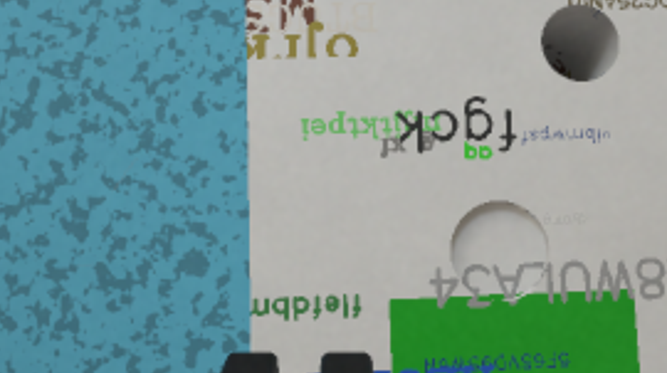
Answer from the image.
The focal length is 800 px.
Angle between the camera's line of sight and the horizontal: 84 degrees
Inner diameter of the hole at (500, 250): 2.0 cm
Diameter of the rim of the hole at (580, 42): 1.7 cm
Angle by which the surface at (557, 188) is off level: 0 degrees
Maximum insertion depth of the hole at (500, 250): 0.3 cm
